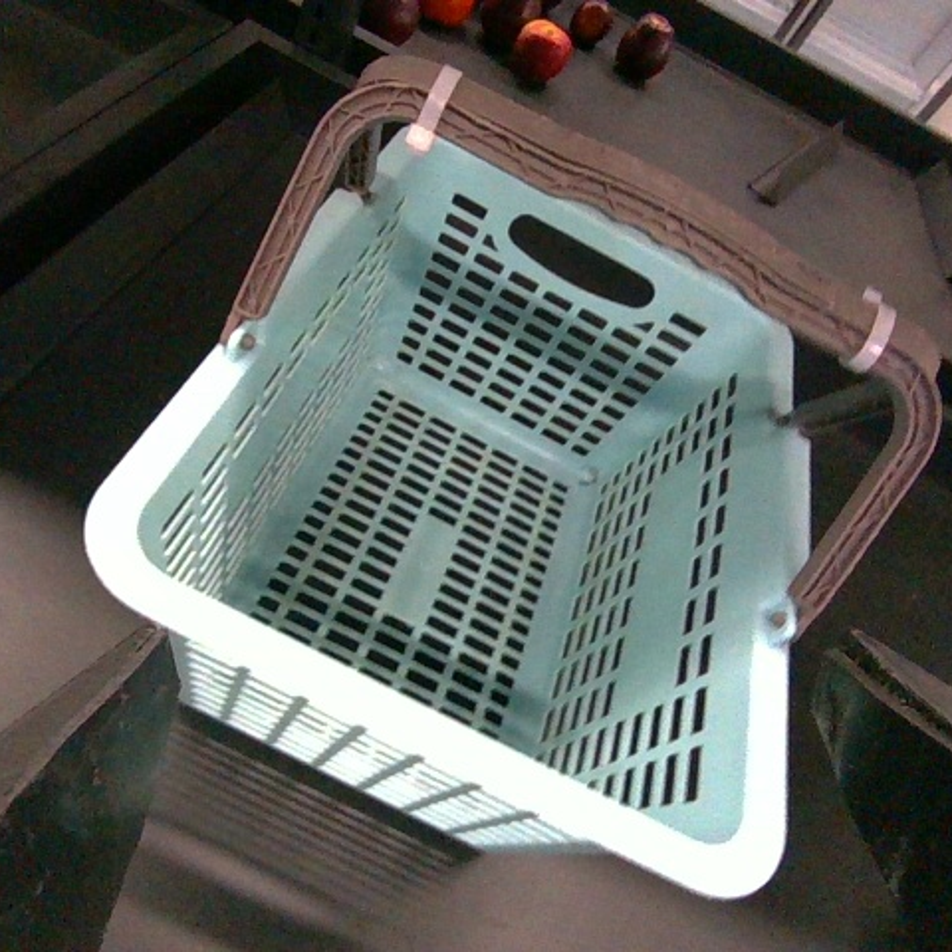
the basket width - 11.1 inches
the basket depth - 11.5 inches
